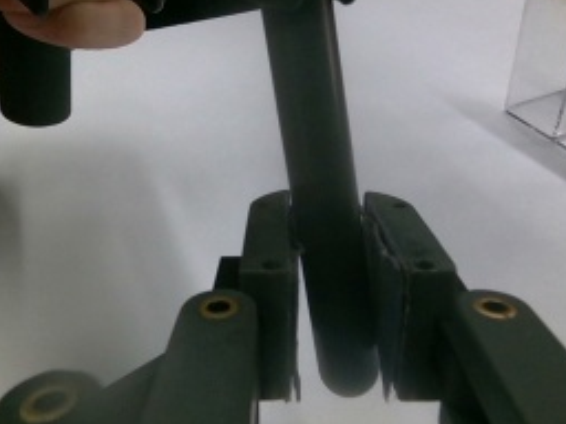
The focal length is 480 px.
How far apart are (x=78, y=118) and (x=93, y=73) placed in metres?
0.083

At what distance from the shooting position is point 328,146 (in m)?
0.078

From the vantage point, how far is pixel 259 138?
0.298 metres

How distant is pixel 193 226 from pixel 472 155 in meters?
0.155

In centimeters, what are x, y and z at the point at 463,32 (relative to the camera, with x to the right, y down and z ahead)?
(15.0, -15.0, 39.4)

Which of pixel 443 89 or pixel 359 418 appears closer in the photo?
pixel 359 418

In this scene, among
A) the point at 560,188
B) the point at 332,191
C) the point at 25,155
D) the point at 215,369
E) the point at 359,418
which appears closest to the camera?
the point at 215,369

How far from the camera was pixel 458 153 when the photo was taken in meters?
0.265

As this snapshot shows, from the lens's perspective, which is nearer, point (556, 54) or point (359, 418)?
point (359, 418)

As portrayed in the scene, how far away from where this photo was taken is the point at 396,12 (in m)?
0.446

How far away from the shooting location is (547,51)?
24.7 cm

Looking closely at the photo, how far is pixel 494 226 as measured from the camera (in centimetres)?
22.0

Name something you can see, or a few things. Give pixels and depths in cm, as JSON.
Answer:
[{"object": "dark handle", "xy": [315, 126], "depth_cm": 7.7}]

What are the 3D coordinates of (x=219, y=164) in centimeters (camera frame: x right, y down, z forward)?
(-3.7, -2.8, 28.2)

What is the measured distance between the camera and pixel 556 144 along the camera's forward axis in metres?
0.262

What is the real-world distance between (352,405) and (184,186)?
153 mm

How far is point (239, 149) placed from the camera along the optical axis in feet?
0.958

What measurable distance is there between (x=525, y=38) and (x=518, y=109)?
0.041m
